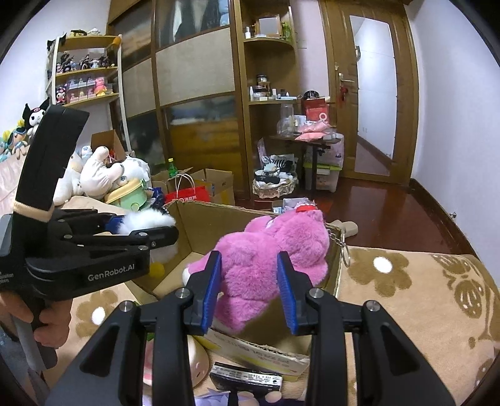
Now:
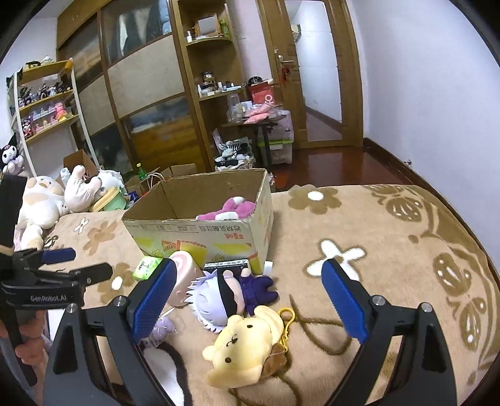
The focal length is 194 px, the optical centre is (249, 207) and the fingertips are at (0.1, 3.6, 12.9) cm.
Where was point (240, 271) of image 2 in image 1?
[266, 392]
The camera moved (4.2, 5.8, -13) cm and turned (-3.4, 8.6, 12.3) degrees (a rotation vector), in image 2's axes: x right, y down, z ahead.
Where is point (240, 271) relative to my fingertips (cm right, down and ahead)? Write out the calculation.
In image 1: (266, 392)
Lens distortion: too large to triangulate
Depth ≈ 24.9 cm
Right of the camera ≈ -1.1 cm
Down from the camera ≈ 8.5 cm
From the fingertips = (right, down, depth) − fingertips = (-1.1, 8.5, 24.9) − (0.1, 3.6, 12.9) = (-1.2, 4.9, 12.0) cm
Would closing now pinch that exact spot? no
